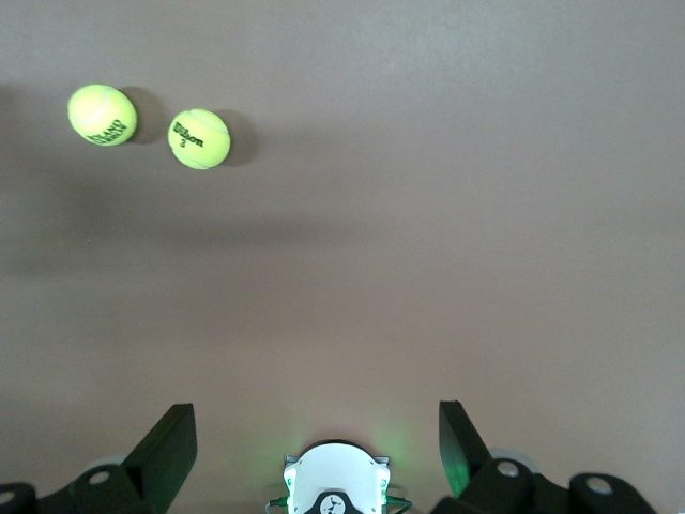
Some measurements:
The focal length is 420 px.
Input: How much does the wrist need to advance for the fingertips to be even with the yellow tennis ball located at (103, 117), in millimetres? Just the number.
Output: 318
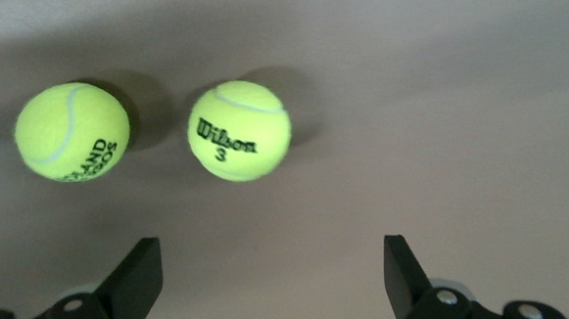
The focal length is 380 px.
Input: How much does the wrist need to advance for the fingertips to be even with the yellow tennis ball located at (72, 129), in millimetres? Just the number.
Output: 72
